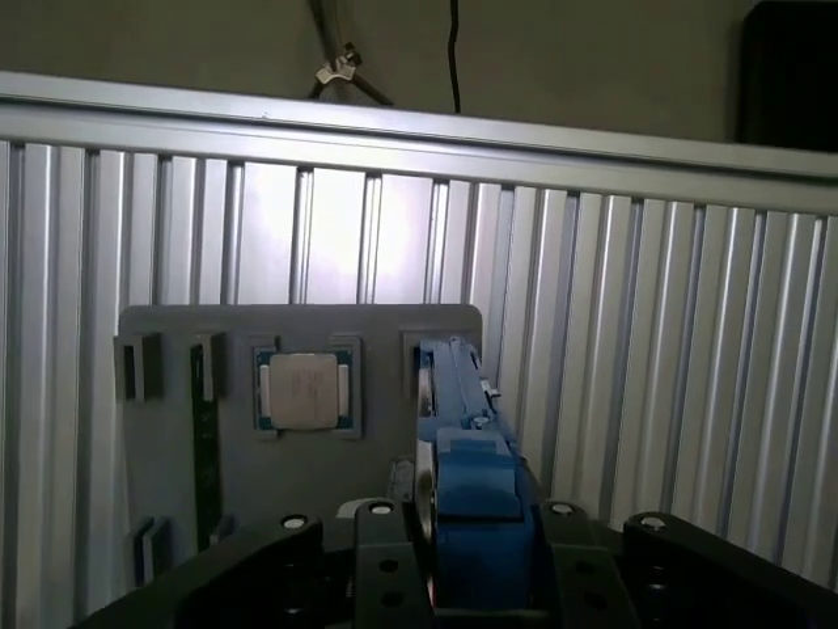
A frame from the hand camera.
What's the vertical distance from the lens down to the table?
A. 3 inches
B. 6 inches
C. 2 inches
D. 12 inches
D
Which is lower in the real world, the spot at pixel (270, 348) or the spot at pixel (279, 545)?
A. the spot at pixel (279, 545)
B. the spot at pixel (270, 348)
B
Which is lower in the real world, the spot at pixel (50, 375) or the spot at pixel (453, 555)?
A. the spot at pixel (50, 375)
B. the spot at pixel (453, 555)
A
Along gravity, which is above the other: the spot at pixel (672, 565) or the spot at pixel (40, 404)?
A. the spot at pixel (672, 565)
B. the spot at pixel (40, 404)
A
